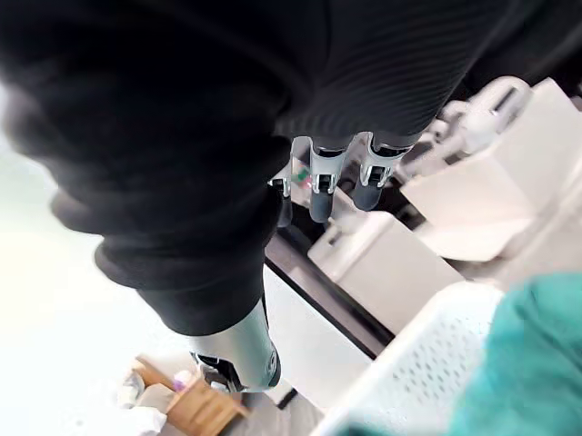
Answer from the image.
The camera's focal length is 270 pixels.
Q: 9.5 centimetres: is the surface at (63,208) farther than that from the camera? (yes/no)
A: no
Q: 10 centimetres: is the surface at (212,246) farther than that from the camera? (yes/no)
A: no
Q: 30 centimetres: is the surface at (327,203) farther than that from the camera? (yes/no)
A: no
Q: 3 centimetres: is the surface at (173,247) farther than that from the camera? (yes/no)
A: yes
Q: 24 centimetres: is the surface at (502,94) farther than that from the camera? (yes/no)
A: yes
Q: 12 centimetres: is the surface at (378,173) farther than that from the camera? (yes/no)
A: yes
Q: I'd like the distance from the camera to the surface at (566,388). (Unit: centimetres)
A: 9
